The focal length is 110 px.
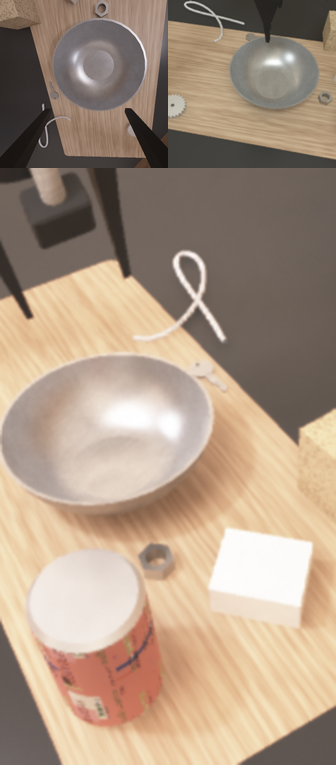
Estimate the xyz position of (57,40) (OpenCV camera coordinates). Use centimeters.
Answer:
(-6.4, -10.4, 25.9)

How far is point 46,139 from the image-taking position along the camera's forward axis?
1.252 ft

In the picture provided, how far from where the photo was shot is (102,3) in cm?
20.8

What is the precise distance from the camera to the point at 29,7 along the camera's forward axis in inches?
8.55

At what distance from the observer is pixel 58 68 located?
0.23m

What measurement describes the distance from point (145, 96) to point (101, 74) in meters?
0.13

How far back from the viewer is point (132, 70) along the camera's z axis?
8.86 inches

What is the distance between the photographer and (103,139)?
1.144 feet

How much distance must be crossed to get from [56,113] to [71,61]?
0.580 feet

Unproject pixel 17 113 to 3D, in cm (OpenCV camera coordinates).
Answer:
(-21.8, 9.5, 36.4)

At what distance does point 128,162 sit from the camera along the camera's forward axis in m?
0.37

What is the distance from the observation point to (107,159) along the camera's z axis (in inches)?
14.94

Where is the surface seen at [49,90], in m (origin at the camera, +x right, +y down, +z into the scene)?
(-0.098, 0.019, 0.313)

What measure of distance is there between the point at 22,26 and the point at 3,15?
57 millimetres

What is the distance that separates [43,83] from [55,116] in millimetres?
113

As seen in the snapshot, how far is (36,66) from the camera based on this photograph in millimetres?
293
